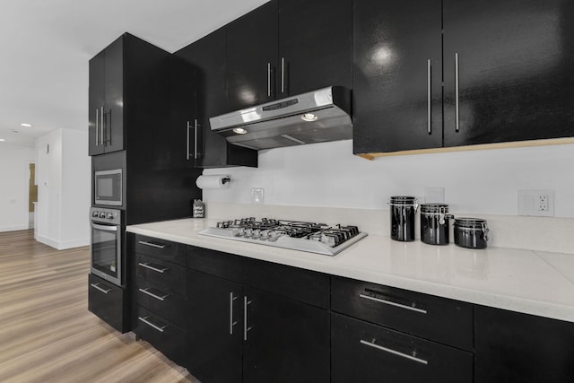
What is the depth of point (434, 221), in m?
1.231
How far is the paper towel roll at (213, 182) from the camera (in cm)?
213.7
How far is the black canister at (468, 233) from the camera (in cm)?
113.8
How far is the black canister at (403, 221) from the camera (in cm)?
131.1
